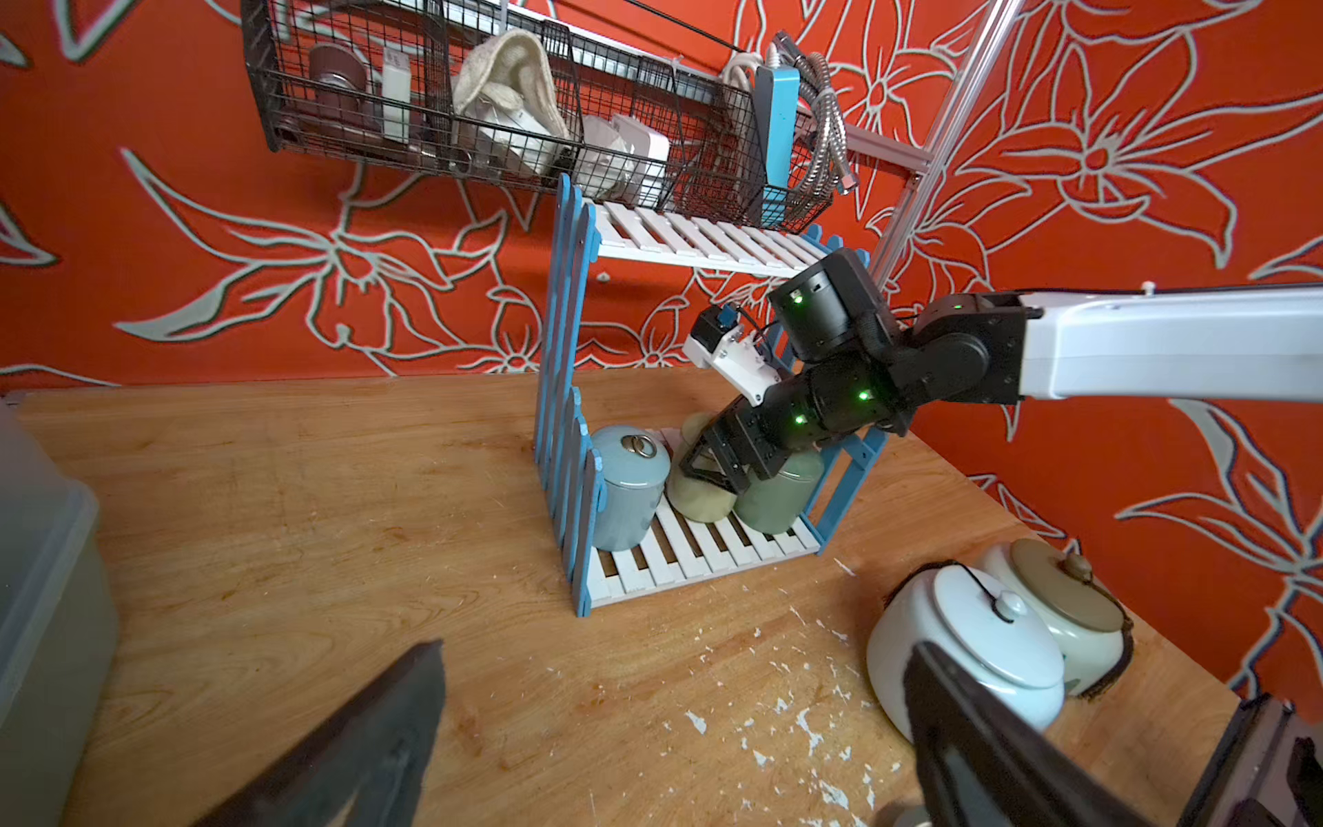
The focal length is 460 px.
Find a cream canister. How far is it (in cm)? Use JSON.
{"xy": [1067, 601], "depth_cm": 42.2}
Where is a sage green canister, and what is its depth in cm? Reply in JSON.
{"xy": [777, 502], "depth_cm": 49.5}
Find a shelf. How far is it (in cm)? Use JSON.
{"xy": [572, 400], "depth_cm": 37.2}
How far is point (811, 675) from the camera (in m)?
0.42
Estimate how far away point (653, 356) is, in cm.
81.7
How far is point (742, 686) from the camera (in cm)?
39.3
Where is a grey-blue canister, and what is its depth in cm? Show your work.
Position in the image: (629, 486)
Edge pixels: (630, 426), (632, 548)
Size in pixels = sqrt((632 - 630)^2 + (548 - 426)^2) = 122 px
Physical size: about 11.1 cm
Distance from the camera = focal length * physical size / size in pixels = 460 * 11.1 / 122 = 41.9 cm
